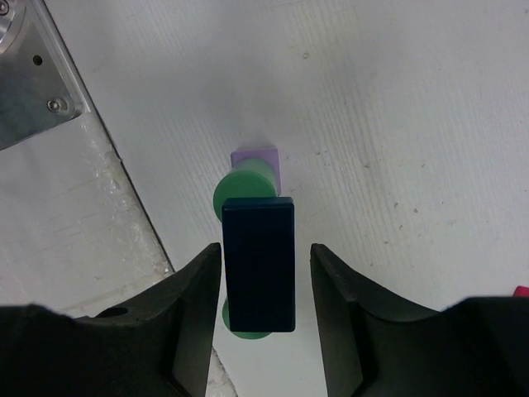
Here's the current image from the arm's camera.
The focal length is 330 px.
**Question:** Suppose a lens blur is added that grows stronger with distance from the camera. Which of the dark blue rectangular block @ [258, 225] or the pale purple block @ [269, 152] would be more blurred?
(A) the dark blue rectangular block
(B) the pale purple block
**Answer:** (B) the pale purple block

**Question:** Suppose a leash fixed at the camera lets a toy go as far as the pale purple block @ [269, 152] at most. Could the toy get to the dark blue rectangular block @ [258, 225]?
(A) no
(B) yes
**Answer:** (B) yes

